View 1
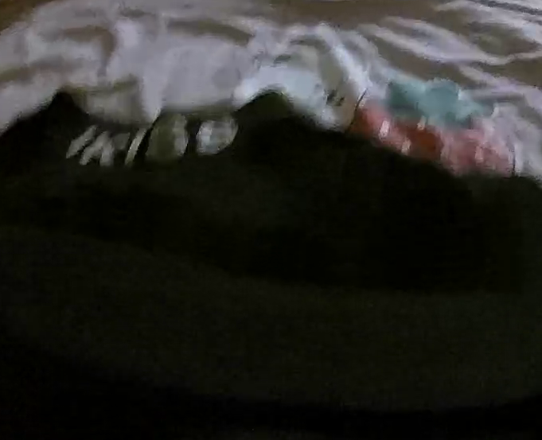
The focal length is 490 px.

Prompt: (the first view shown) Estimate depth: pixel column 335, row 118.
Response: 22.4 cm.

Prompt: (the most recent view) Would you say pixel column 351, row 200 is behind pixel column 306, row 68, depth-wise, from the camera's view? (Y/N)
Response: N.

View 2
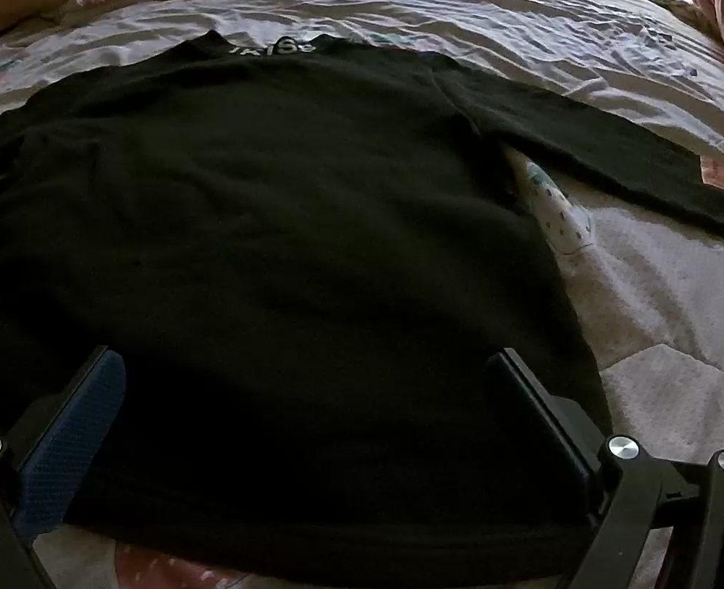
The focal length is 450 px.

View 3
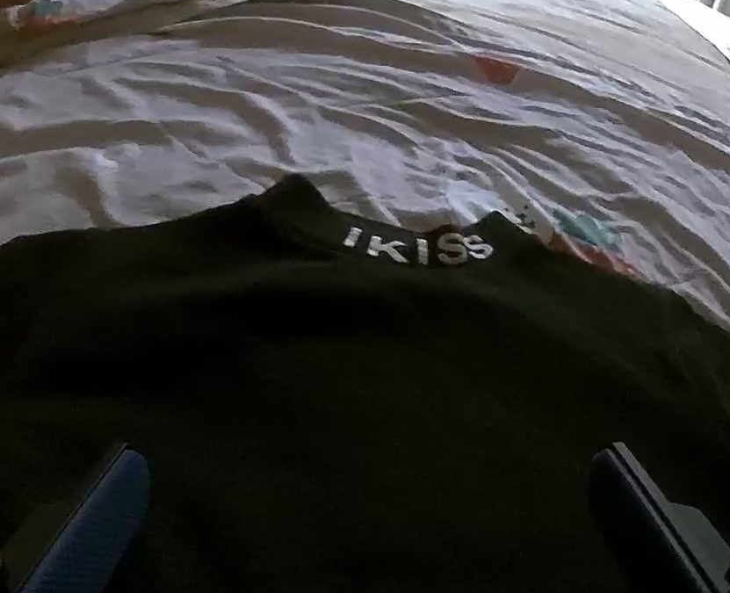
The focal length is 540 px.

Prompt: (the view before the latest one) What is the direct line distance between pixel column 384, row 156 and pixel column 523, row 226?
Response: 11.0 cm.

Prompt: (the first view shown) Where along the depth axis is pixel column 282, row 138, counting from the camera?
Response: 21.1 cm.

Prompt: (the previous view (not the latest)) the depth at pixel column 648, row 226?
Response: 26.0 cm.

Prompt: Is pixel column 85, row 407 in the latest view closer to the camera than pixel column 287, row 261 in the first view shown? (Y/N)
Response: N.

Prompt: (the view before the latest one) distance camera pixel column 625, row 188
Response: 27.4 cm.

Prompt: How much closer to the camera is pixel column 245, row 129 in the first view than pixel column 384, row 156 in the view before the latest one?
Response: 7.5 cm.

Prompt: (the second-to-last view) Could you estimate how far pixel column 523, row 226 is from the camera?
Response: 25.0 cm.

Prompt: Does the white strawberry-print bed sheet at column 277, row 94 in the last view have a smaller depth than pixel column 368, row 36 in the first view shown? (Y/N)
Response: N.

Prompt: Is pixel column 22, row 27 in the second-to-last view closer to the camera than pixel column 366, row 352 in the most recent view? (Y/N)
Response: N.

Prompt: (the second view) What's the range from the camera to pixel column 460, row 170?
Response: 29.3 cm.

